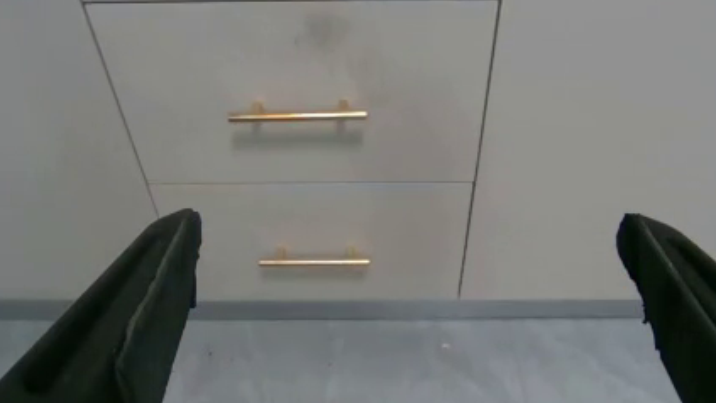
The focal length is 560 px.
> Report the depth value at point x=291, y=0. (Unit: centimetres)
I'd say 60.5 centimetres.
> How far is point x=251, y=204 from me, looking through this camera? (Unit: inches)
Point x=251, y=204 sits about 31.3 inches away.
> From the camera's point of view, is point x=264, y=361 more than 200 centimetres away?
No
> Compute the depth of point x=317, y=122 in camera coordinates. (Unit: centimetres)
Depth: 70.3 centimetres.
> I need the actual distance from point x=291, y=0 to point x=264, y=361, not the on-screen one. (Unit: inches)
Just about 22.7 inches.
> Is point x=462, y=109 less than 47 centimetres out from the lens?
No
